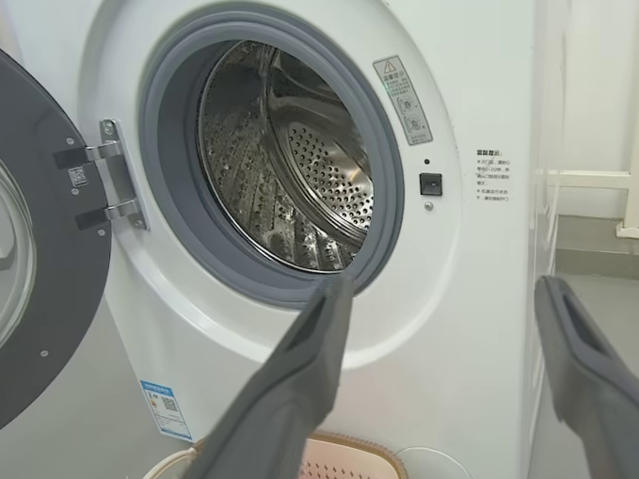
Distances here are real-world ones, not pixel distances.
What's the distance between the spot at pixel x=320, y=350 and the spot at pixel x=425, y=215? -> About 0.388 m, straight-line.
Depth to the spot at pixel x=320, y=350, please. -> Depth: 0.087 m.
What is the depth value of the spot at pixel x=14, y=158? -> 0.560 m, roughly.
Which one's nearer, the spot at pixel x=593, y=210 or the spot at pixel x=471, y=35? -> Going with the spot at pixel x=471, y=35.
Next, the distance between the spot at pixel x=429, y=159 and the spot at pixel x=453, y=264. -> approx 0.106 m
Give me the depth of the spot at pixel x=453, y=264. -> 0.444 m, roughly.
